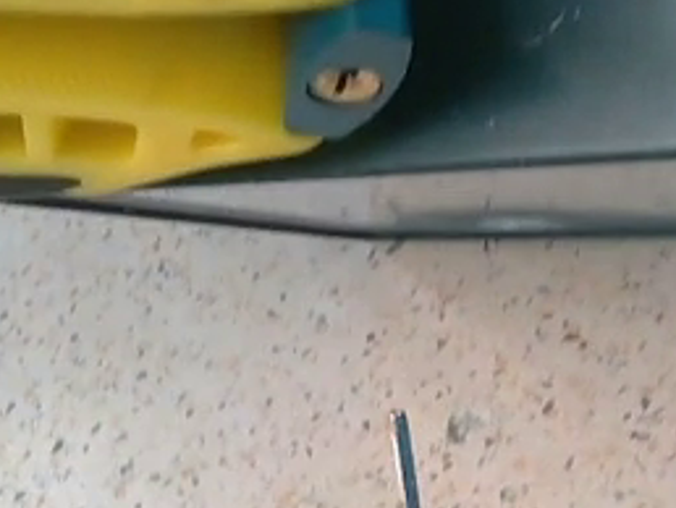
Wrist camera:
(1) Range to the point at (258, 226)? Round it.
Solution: 12in.
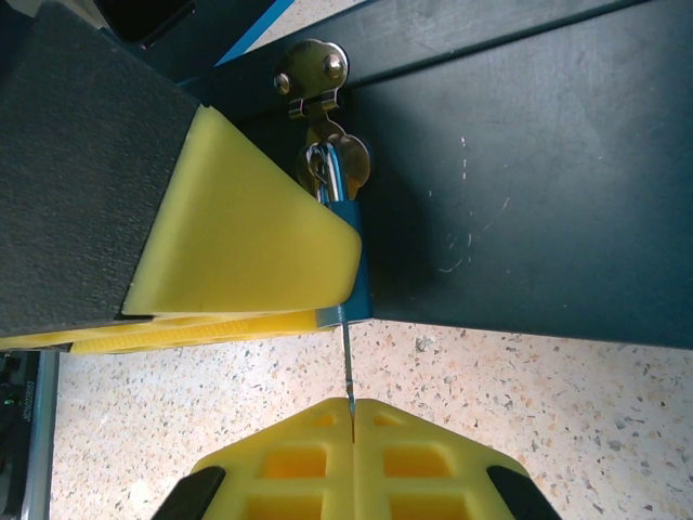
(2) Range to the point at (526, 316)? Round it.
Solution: 3in.
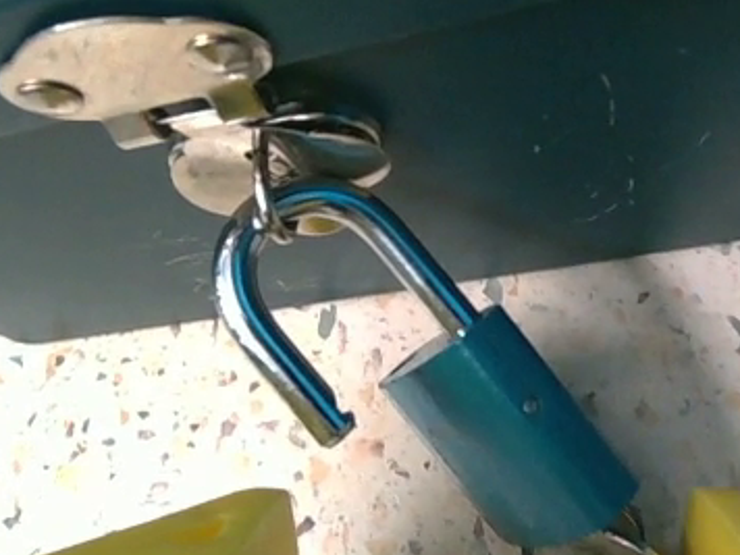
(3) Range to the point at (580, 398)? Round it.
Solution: 4in.
